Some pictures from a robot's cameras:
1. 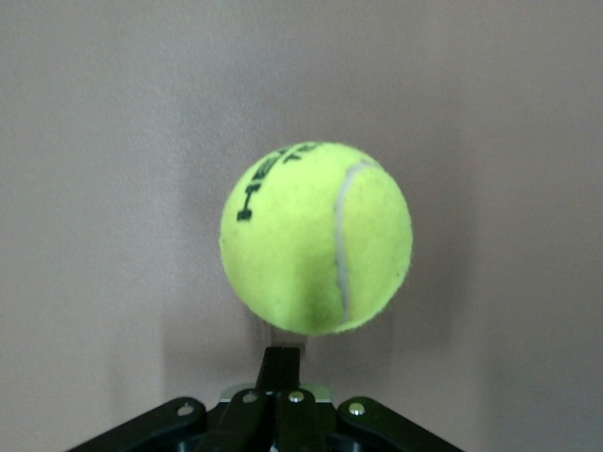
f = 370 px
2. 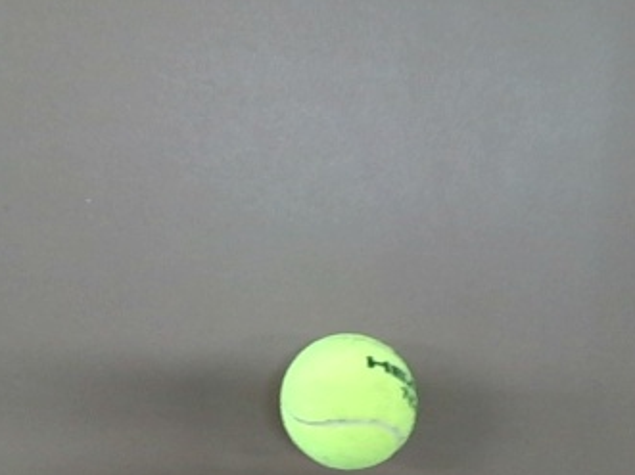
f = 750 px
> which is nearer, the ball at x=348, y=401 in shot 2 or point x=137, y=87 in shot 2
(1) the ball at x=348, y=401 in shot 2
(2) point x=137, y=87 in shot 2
(1)
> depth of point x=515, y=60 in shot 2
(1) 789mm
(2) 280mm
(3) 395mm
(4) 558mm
(3)
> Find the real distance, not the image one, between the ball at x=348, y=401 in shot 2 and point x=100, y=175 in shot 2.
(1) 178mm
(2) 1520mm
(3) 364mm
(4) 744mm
(1)
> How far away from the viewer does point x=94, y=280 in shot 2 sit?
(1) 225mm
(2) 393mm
(2)
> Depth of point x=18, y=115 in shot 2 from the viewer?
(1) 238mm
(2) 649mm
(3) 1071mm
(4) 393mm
(4)
